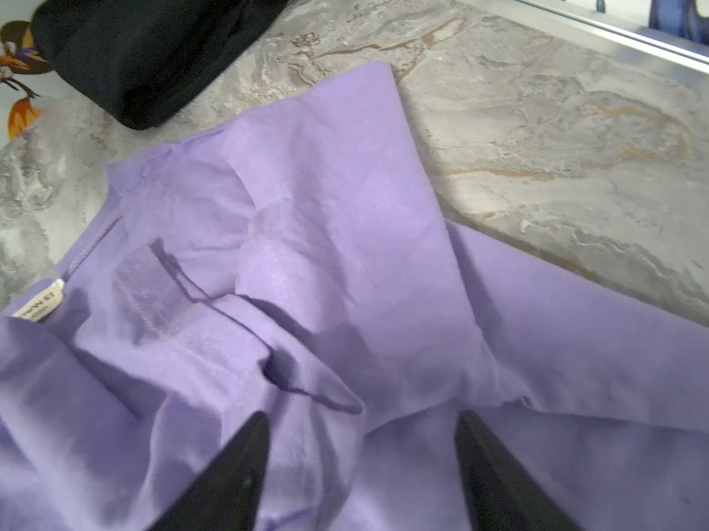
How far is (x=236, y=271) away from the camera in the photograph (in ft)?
0.561

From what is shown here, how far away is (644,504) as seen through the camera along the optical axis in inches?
4.09

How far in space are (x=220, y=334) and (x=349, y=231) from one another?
77mm

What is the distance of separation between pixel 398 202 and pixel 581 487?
134mm

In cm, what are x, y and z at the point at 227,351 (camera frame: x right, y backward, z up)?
(-5.7, -13.9, -3.6)

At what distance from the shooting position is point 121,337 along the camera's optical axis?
0.527 ft

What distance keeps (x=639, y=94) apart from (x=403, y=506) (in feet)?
0.751

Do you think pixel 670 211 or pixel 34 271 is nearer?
pixel 670 211

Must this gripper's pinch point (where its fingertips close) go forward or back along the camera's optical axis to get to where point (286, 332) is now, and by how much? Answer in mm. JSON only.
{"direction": "forward", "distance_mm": 36}

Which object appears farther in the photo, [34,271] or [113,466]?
[34,271]

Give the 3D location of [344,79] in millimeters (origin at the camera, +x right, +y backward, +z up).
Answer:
(-6, -200, 118)

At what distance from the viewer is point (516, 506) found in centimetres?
6.0

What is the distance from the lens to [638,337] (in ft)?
0.395

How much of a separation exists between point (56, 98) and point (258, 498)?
1.204 feet

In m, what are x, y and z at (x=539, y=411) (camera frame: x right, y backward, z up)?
(0.076, -0.120, -0.056)

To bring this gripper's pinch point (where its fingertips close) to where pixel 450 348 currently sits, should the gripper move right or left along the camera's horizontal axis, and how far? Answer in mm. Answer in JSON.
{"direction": "right", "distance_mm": 36}

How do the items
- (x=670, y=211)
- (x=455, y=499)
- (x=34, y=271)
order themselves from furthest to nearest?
(x=34, y=271) > (x=670, y=211) > (x=455, y=499)

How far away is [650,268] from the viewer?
0.420 ft

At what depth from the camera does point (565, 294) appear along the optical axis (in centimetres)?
13.2

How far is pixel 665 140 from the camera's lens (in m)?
0.146

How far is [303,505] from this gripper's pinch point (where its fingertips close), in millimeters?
40

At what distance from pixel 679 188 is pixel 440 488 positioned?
170 mm

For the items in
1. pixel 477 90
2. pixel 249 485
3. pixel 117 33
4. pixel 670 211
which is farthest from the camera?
pixel 117 33

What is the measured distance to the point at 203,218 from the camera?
0.190 metres

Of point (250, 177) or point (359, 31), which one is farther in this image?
point (359, 31)

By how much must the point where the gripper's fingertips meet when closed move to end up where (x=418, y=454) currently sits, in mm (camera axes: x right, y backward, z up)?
(21, -24, -22)

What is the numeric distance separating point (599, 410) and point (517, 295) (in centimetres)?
5.0
